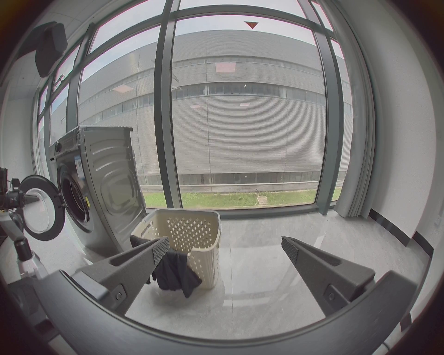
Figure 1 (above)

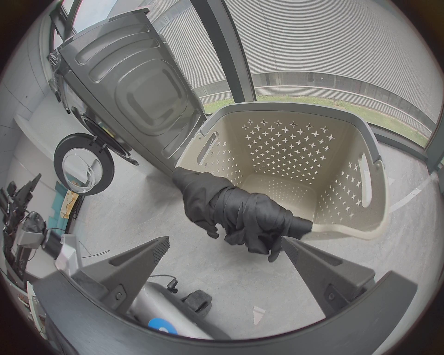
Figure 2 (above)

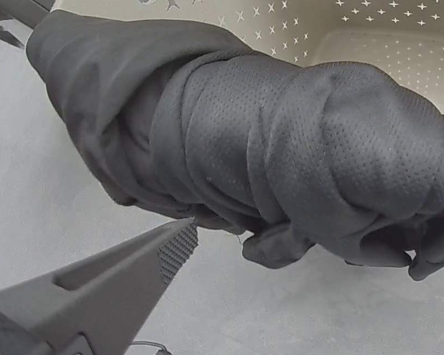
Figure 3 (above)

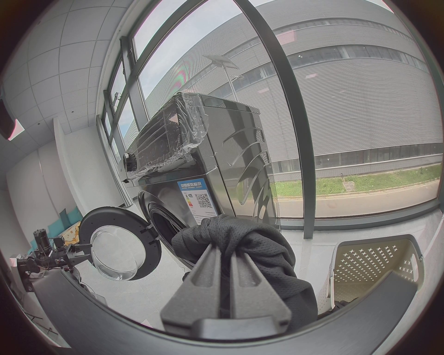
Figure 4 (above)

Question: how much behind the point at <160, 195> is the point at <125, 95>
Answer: 95.4 centimetres.

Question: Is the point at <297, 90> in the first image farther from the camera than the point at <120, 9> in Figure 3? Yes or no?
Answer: Yes.

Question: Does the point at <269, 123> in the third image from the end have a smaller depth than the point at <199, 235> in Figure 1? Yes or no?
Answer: Yes.

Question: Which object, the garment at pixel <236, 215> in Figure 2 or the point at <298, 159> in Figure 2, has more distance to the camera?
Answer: The point at <298, 159> in Figure 2.

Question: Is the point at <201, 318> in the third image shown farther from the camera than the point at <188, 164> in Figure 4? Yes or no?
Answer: Yes.

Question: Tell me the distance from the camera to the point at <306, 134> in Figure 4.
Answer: 46.5 centimetres.

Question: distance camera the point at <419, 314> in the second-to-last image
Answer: 31.4 centimetres.

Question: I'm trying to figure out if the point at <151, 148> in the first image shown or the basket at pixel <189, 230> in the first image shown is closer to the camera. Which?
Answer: The basket at pixel <189, 230> in the first image shown.

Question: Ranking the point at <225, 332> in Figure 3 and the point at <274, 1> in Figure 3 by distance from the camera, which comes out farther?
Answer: The point at <225, 332> in Figure 3.

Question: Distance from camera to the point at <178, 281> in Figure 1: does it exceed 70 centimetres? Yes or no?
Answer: No.

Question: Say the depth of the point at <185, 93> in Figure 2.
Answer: 45.6 centimetres.

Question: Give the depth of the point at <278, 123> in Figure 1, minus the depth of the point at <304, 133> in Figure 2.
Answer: 61.8 centimetres.

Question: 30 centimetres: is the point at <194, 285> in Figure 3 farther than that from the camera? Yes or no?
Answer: Yes.

